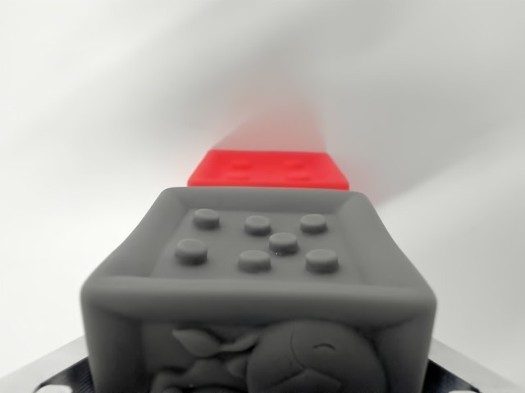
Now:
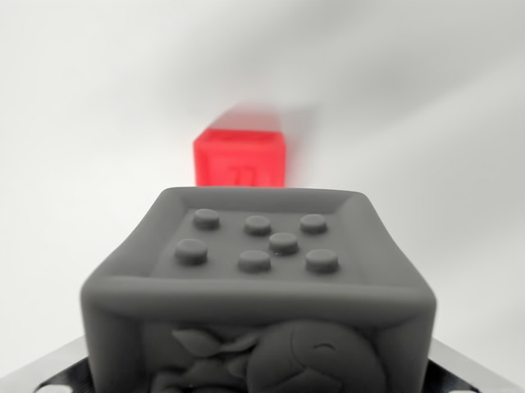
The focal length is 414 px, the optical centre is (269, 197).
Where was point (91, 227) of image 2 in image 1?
[45, 295]
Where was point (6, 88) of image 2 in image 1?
out of view
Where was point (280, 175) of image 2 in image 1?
hidden
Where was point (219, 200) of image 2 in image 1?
moved
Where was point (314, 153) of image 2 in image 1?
[378, 183]
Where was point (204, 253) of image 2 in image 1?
on the gripper
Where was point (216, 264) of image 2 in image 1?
moved
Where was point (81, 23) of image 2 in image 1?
out of view
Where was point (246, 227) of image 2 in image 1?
moved
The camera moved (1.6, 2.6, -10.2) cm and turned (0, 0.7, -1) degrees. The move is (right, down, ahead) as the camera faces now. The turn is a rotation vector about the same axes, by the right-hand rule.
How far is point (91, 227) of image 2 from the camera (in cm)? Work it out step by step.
Match in image 1: (45, 295)
Lens distortion: small
Without the rotation = (45, 295) rotated by (0, -0.7, 1) degrees = (37, 292)
Shift in y = 292 - 227 = 65 px
Pixels from centre = 292 - 197 = 95 px
Depth = (focal length * move down - pixels from centre * move ahead) / shift = (414 * 2.6 - 95 * (-10.2)) / 65 = (1076.4 - (-969)) / 65 = 2045.4 / 65 = 31.5 cm
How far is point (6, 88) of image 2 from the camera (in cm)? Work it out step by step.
Match in image 1: out of view, so can't triangulate
Depth ~ 28.4 cm
